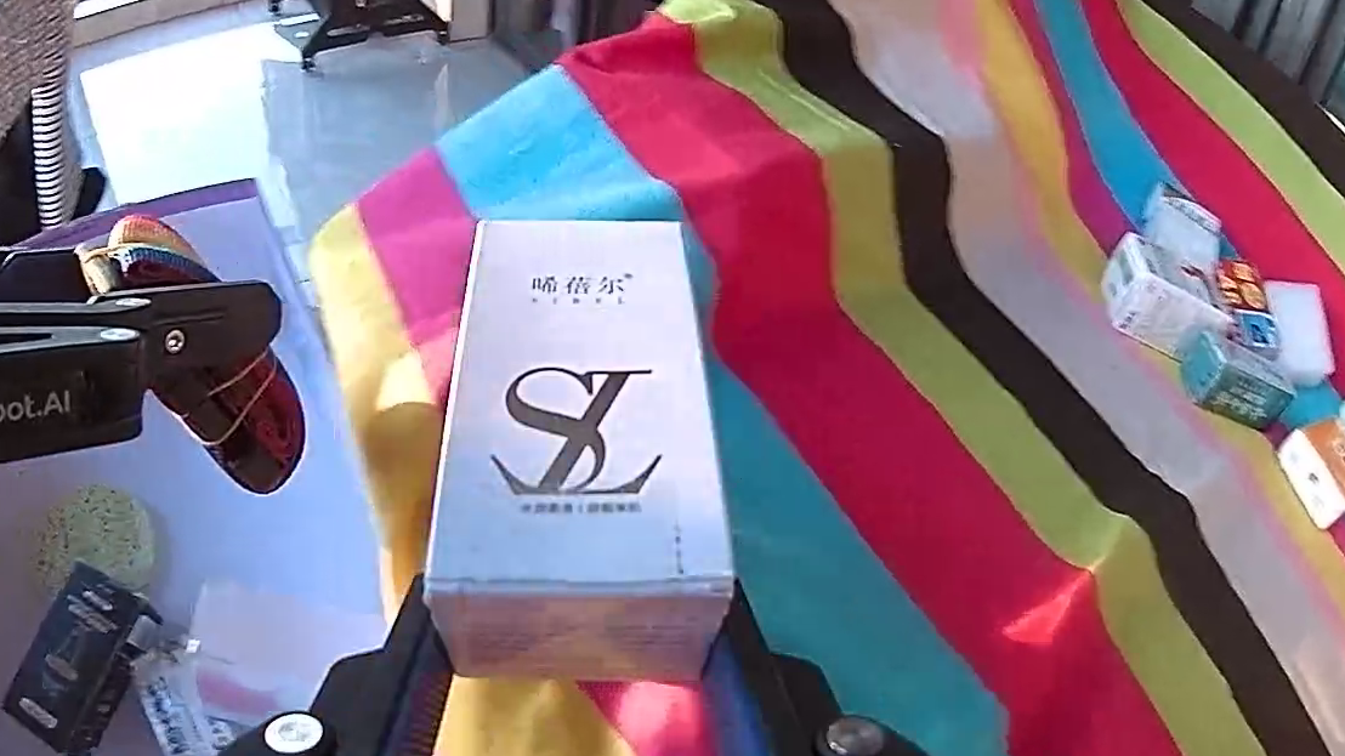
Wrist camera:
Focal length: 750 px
please estimate depth for the white box near column 577, row 511
Give it in cm. Tell me briefly.
Answer:
Close to 10.3 cm.
how wide the white box near column 577, row 511 is in cm? Tell me briefly.
Answer:
4.0 cm wide.
Let me know the depth of the striped cloth. Give it in cm. Tell me briefly.
Answer:
About 30.9 cm.
